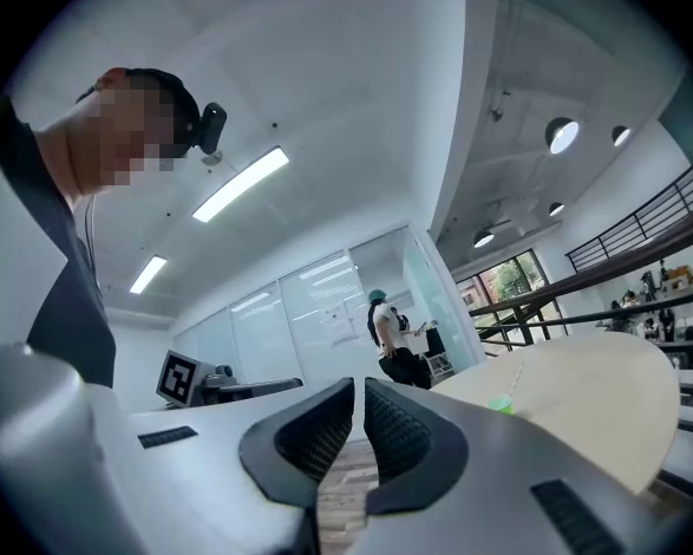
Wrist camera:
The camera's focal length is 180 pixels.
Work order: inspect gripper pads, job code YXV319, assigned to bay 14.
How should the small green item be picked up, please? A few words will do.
Gently, keeping it upright
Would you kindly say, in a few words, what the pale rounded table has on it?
A small green object
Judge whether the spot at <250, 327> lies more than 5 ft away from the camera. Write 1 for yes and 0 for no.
1
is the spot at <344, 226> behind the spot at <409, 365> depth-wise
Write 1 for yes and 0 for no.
1
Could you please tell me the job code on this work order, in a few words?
YXV319
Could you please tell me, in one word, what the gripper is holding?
Nothing
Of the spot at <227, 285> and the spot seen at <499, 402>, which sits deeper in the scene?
The spot at <227, 285>.
